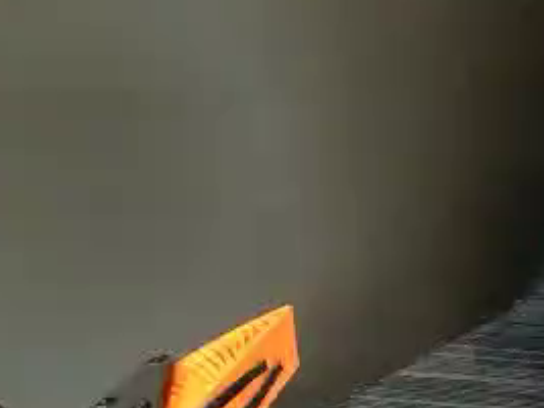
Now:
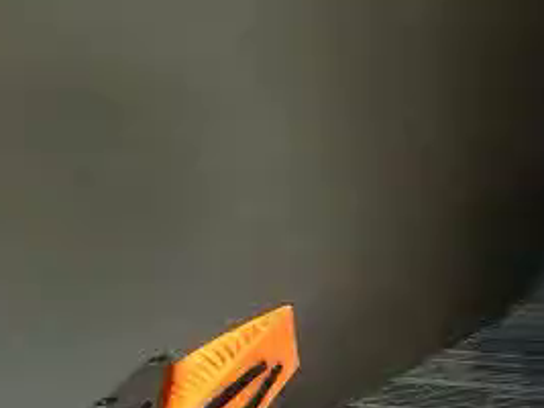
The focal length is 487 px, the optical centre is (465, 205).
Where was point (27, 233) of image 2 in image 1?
[43, 220]
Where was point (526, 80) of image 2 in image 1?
[531, 76]
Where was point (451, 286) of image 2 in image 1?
[455, 280]
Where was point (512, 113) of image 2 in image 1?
[517, 108]
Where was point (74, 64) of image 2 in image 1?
[91, 54]
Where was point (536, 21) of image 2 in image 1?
[541, 17]
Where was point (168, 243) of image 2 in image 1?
[179, 233]
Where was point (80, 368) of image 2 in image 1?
[92, 355]
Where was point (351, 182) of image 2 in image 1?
[358, 175]
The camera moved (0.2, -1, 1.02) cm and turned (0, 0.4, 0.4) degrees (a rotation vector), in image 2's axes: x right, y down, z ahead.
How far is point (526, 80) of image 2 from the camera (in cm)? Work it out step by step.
Same point in image 1: (531, 76)
Lens distortion: small
With the camera's turn undone = (531, 76) rotated by (0, -0.4, -0.4) degrees = (527, 76)
Shift in y = 76 - 80 = -4 px, too small to triangulate
Depth ≈ 77.1 cm
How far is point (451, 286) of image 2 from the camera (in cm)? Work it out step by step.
Same point in image 1: (455, 280)
Lens distortion: small
With the camera's turn undone = (455, 280) rotated by (0, -0.4, -0.4) degrees = (452, 280)
Shift in y = 280 - 286 = -6 px, too small to triangulate
Depth ≈ 104.6 cm
